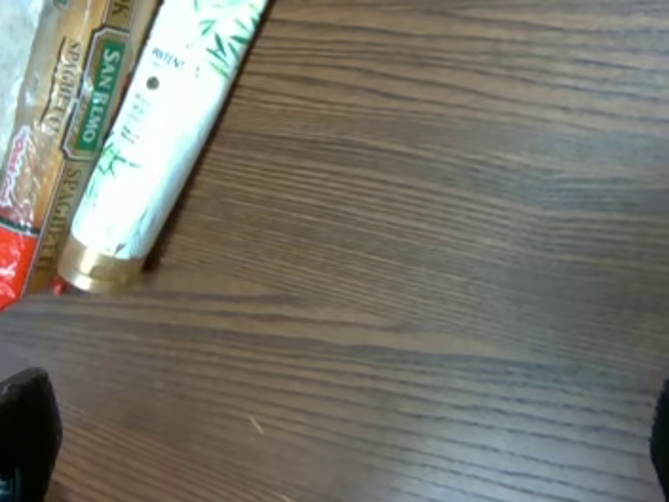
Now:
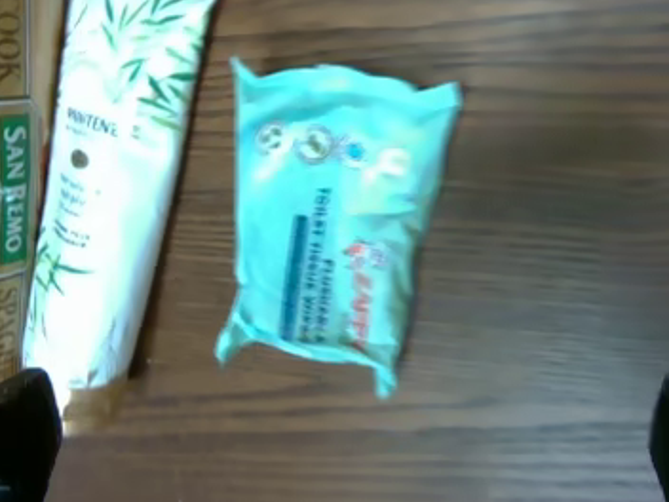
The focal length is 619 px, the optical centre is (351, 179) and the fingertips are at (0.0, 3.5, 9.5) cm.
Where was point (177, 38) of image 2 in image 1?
[242, 11]
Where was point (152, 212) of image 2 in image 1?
[194, 135]
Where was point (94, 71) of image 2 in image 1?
[178, 23]
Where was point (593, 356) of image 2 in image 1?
[494, 303]
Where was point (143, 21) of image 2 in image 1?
out of view
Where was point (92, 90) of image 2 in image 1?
[173, 36]
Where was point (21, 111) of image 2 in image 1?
[121, 40]
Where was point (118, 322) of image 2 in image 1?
[148, 213]
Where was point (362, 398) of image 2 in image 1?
[315, 312]
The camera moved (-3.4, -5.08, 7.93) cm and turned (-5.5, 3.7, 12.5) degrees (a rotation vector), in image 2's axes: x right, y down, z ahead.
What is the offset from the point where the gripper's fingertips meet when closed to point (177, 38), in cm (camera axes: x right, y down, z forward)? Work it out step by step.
Match in image 1: (242, 11)
Lens distortion: small
Corrected for the turn = (242, 11) rotated by (5.5, -3.7, -12.5) degrees = (154, -24)
Shift in y = -24 - 38 = -62 px
Pixels from centre = -24 - 179 = -203 px
Depth = (focal length · move down - pixels from centre · move ahead) / shift = (619 · (-5.08) - (-203) · 7.93) / (-62) = (-3144.52 - (-1609.79)) / (-62) = -1534.73 / (-62) = 24.8 cm
Right of the camera = (x - centre x) · depth / focal length = (177 - 351) · 24.8 / 619 = -7.0 cm
Down from the camera = (y - centre y) · depth / focal length = (38 - 179) · 24.8 / 619 = -5.6 cm
Offset = (right, down, depth) - fingertips = (-7.0, -5.6, 24.8) - (0.0, 3.5, 9.5) = (-7.0, -9.1, 15.3) cm
Would closing now pinch that exact spot? no
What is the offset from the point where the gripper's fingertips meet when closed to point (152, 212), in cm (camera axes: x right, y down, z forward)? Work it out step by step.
Match in image 1: (194, 135)
Lens distortion: small
Corrected for the turn = (194, 135) rotated by (5.5, -3.7, -12.5) degrees = (137, 114)
Shift in y = 114 - 212 = -98 px
Pixels from centre = 114 - 179 = -65 px
Depth = (focal length · move down - pixels from centre · move ahead) / shift = (619 · (-5.08) - (-65) · 7.93) / (-98) = (-3144.52 - (-515.45)) / (-98) = -2629.07 / (-98) = 26.8 cm
Right of the camera = (x - centre x) · depth / focal length = (152 - 351) · 26.8 / 619 = -8.6 cm
Down from the camera = (y - centre y) · depth / focal length = (212 - 179) · 26.8 / 619 = 1.4 cm
Offset = (right, down, depth) - fingertips = (-8.6, 1.4, 26.8) - (0.0, 3.5, 9.5) = (-8.6, -2.1, 17.3) cm
Would closing now pinch that exact spot? no
